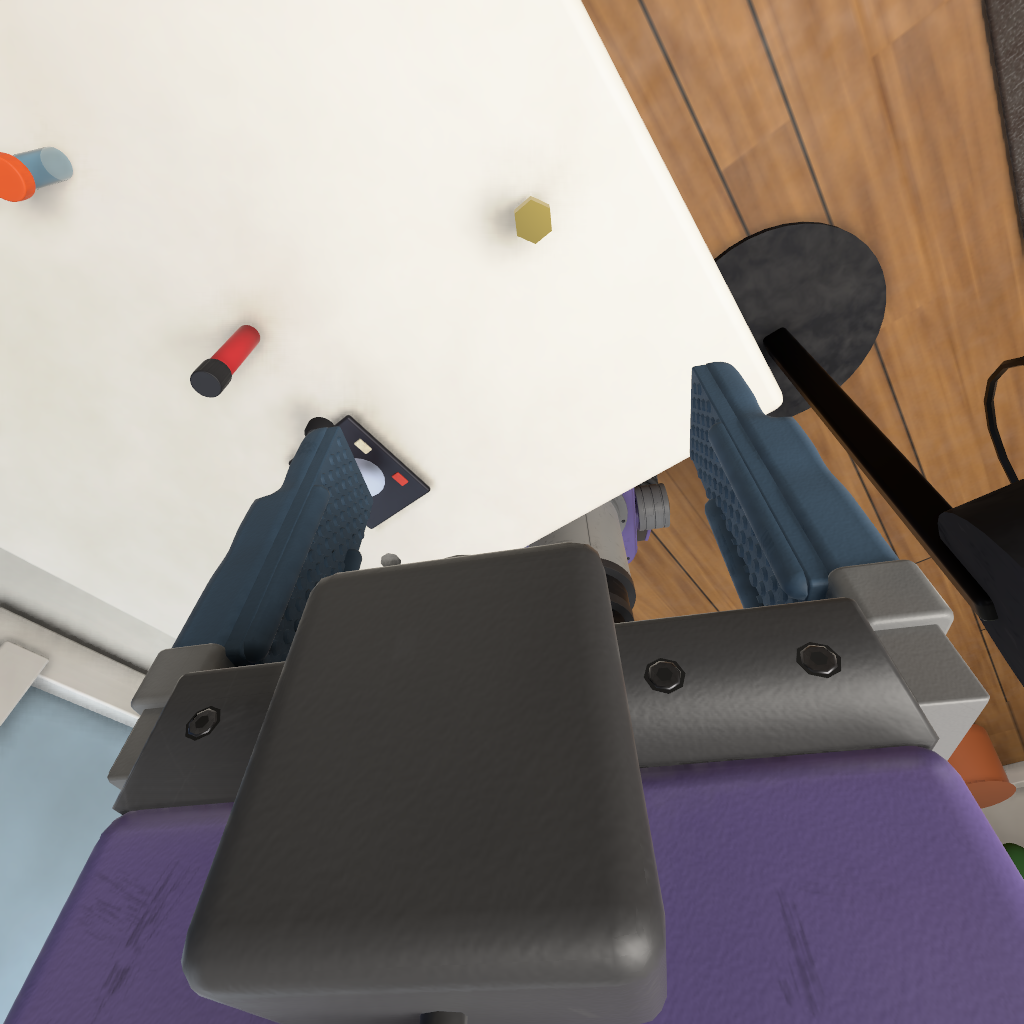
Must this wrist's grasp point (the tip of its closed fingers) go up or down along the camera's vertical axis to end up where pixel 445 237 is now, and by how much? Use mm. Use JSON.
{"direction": "up", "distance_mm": 164}

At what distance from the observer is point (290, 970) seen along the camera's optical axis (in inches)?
1.34

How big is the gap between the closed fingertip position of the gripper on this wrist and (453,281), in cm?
27.7

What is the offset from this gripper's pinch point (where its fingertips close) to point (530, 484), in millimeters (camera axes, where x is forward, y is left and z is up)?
(352, -15, 5)

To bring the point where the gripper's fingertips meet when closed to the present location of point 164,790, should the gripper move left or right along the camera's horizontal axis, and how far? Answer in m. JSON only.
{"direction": "left", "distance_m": 0.044}

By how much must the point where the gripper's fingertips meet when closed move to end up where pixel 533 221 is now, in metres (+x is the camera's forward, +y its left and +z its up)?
(0.169, -0.011, 0.150)

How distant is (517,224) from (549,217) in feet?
0.063

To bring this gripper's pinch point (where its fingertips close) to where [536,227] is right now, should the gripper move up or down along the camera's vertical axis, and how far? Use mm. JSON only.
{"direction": "up", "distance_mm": 148}

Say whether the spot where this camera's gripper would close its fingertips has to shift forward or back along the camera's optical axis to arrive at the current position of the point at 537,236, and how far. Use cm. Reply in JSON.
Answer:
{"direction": "forward", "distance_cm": 17.4}

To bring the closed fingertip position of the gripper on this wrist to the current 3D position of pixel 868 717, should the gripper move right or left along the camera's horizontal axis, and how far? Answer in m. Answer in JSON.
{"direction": "right", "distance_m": 0.036}

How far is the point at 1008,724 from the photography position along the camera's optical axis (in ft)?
7.400

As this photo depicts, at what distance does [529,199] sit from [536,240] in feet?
0.072

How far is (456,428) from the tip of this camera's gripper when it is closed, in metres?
0.321

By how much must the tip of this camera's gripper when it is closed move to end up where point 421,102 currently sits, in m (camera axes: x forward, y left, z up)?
(0.168, 0.055, 0.219)

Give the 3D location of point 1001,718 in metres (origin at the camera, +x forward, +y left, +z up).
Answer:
(2.225, -1.965, -0.829)

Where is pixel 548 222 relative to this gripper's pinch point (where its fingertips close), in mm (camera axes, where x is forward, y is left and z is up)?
(169, -20, 150)

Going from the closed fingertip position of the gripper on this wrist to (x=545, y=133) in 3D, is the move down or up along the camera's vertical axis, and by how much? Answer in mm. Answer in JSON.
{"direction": "up", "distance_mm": 208}

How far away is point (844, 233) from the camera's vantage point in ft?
3.430

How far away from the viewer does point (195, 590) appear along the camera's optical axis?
0.606 m

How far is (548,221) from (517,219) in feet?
0.060
